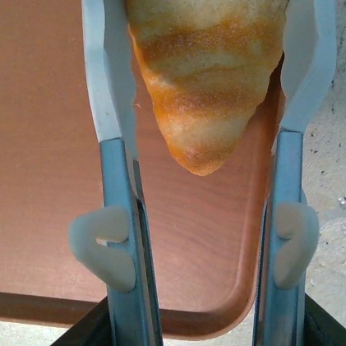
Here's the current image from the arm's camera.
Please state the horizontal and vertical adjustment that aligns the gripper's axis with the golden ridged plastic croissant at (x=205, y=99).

0.0 in left, 1.9 in up

